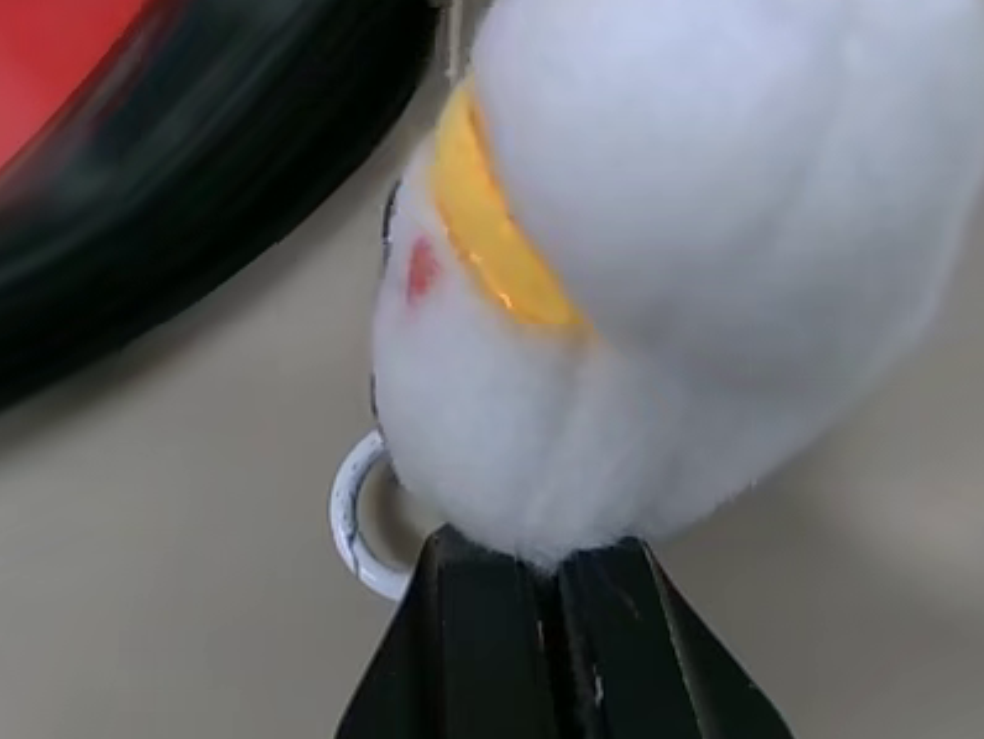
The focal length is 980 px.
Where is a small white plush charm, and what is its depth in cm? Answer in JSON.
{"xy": [695, 221], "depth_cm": 6.2}
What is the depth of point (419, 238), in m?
0.079
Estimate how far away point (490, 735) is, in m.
0.064
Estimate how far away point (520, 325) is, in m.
0.074
